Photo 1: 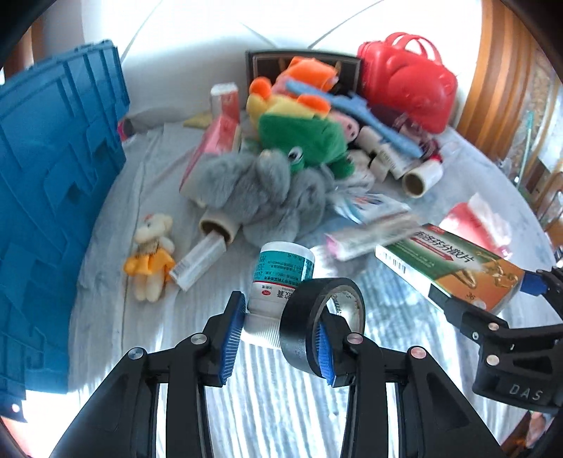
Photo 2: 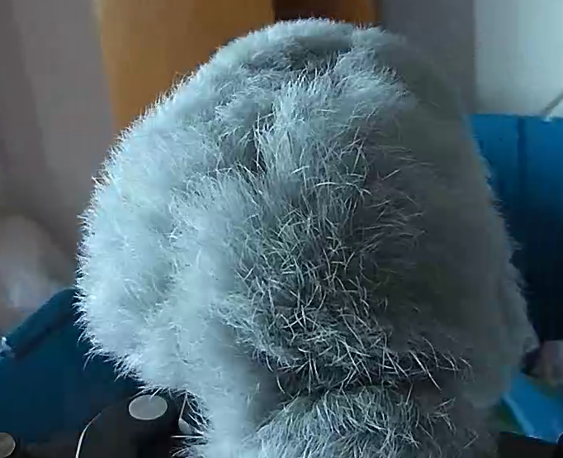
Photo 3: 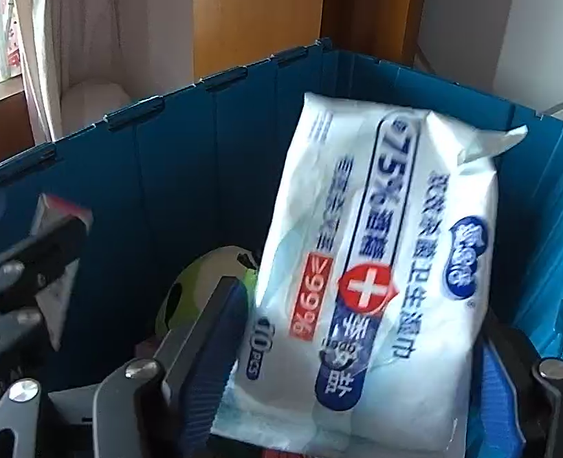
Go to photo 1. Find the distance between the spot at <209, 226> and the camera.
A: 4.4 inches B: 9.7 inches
B: 9.7 inches

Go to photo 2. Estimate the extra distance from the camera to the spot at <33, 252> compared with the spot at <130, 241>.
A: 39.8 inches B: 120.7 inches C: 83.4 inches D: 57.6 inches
A: 39.8 inches

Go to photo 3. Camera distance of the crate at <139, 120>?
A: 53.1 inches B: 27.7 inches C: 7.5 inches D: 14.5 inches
D: 14.5 inches

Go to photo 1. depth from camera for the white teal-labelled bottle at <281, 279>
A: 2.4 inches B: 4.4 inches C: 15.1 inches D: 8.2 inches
B: 4.4 inches

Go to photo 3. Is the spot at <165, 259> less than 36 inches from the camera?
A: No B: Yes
B: Yes

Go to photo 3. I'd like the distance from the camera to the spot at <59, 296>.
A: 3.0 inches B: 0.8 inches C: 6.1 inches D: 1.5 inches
C: 6.1 inches

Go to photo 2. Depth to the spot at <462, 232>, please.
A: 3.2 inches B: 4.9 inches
A: 3.2 inches

